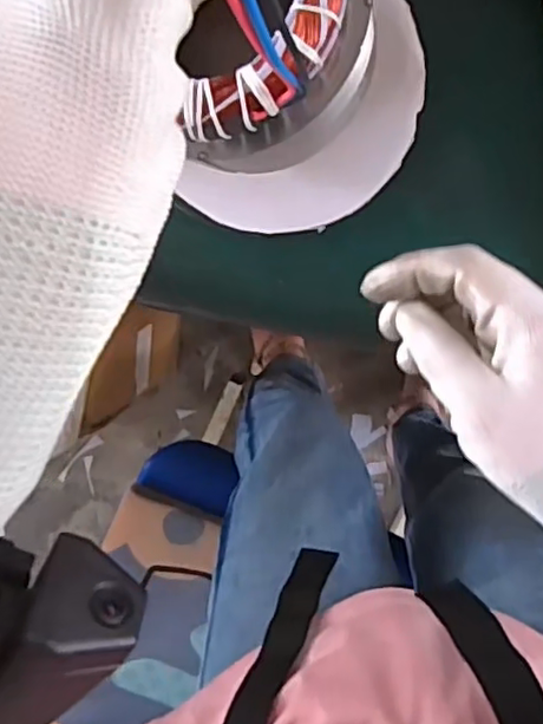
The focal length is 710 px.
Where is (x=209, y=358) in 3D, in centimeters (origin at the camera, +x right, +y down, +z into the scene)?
(-11.7, -1.1, 134.8)

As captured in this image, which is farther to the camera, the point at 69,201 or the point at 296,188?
the point at 296,188

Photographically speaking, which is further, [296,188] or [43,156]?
[296,188]

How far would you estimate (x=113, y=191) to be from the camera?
11.7 cm

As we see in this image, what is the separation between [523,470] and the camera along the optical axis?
0.293 meters

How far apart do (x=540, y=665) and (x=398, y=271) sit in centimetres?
28.0

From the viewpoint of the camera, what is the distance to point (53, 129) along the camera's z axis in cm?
10.9

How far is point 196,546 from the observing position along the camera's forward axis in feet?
2.888

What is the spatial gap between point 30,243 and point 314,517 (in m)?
0.571

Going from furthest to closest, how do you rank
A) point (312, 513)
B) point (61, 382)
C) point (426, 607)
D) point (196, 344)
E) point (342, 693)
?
point (196, 344) > point (312, 513) > point (426, 607) > point (342, 693) > point (61, 382)

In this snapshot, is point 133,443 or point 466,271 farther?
point 133,443

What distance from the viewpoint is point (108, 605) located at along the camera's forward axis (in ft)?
0.640

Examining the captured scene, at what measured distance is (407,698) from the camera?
0.389 m

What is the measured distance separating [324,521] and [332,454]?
86 mm

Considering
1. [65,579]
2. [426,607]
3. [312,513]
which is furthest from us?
[312,513]

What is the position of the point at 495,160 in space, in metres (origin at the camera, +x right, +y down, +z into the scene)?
(0.147, -0.134, 0.460)

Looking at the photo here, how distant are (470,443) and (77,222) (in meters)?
0.227

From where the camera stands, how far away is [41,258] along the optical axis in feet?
0.377

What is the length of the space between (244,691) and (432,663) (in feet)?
0.364

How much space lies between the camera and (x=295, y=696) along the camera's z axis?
1.352 feet

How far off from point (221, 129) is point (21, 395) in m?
0.223

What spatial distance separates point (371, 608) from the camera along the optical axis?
476 millimetres

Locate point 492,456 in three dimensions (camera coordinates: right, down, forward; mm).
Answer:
(91, 38, 296)
